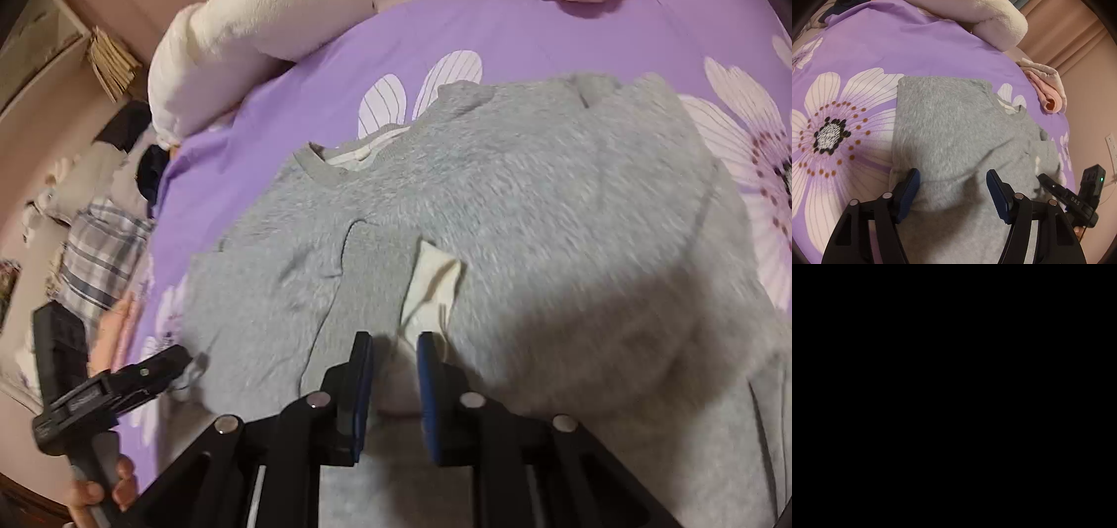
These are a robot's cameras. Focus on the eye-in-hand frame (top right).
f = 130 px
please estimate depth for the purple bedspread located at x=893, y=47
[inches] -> 7.0
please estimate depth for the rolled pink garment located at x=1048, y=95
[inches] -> 13.6
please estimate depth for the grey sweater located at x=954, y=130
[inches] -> 6.2
